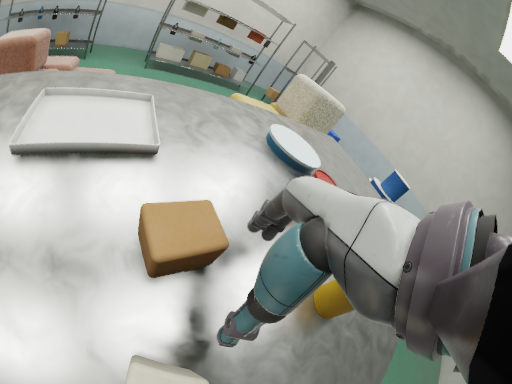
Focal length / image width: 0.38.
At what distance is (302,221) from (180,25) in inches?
181.67

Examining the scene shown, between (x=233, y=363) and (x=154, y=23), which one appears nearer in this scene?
(x=233, y=363)

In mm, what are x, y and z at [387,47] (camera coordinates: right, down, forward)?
(3326, -3655, 3141)

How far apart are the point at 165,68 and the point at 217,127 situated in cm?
334.2

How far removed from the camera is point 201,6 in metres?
1.954

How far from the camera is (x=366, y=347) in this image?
0.239 metres

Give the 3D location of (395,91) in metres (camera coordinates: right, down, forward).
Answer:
(3.250, -2.342, 3.284)

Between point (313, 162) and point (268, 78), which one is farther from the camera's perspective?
point (268, 78)

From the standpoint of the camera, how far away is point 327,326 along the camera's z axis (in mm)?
240

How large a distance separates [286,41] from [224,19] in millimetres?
2471

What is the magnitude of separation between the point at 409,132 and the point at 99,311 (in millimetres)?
4891

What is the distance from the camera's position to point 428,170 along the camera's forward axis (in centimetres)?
294.9

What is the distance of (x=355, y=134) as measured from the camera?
4.194m

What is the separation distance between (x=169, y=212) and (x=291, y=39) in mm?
5759

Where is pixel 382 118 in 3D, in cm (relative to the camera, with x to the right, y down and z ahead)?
(294.7, -171.2, 364.2)

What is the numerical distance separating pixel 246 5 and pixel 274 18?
82.6 cm

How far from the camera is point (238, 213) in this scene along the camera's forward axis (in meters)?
0.303

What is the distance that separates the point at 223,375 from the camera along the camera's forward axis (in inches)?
5.31

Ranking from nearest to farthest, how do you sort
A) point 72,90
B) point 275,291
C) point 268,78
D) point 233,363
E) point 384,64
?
point 275,291 < point 233,363 < point 72,90 < point 384,64 < point 268,78

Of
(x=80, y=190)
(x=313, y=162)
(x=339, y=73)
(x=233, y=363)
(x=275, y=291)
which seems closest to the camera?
(x=275, y=291)

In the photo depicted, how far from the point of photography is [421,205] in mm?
3088

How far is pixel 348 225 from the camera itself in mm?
78

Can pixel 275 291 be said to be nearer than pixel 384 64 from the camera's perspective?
Yes
